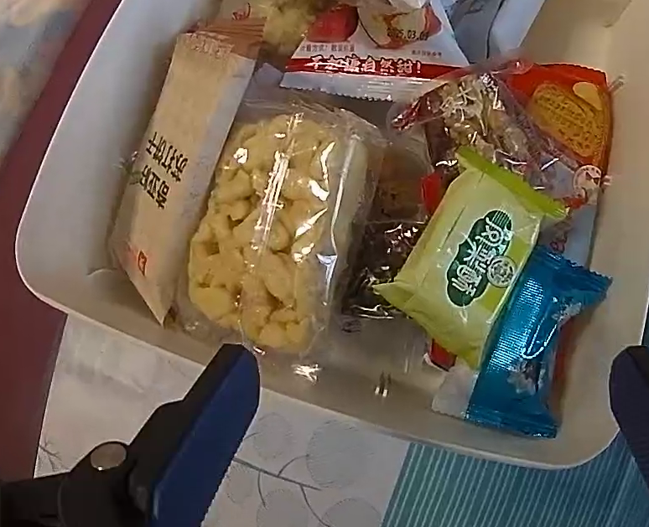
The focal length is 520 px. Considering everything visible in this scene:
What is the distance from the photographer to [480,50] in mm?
222

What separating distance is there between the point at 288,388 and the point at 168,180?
0.096 metres

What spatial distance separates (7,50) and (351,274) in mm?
450

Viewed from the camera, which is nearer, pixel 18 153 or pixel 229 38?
pixel 229 38

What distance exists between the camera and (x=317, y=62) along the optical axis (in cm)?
23.4

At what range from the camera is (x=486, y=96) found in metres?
0.184

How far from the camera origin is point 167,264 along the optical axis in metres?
0.207

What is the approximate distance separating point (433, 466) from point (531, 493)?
0.176 ft

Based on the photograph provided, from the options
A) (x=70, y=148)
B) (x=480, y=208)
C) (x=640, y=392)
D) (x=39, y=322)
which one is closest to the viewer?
(x=640, y=392)

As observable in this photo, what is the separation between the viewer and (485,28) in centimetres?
22.3

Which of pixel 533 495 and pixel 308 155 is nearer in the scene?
pixel 308 155

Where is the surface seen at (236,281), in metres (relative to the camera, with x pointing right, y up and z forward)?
(-0.033, -0.007, 0.191)

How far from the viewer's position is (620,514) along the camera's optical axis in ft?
0.730

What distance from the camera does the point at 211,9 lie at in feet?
0.854

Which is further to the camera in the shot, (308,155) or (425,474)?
(425,474)

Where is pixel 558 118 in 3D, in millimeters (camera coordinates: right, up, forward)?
(105, 66, 210)

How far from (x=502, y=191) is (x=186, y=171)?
4.77 inches

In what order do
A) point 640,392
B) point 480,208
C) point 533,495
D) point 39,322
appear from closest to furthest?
point 640,392 → point 480,208 → point 533,495 → point 39,322

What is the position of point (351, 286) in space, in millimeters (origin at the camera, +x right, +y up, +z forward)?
(10, -9, 201)

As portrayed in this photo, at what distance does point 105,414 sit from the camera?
26.1cm

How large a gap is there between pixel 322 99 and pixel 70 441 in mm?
235

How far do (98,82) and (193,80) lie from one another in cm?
4.4

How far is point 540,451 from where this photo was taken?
0.540 ft
